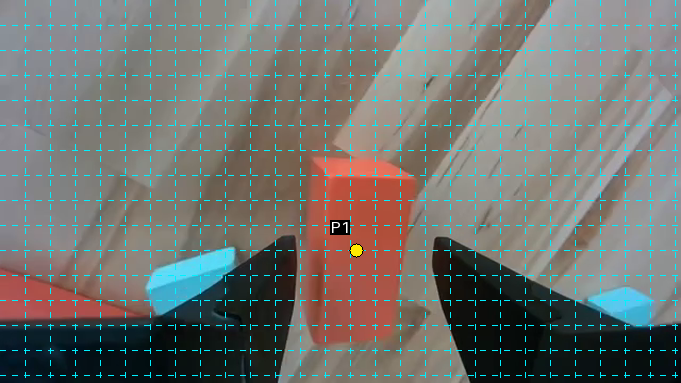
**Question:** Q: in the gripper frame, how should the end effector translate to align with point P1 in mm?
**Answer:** 6 mm left, 5 mm up

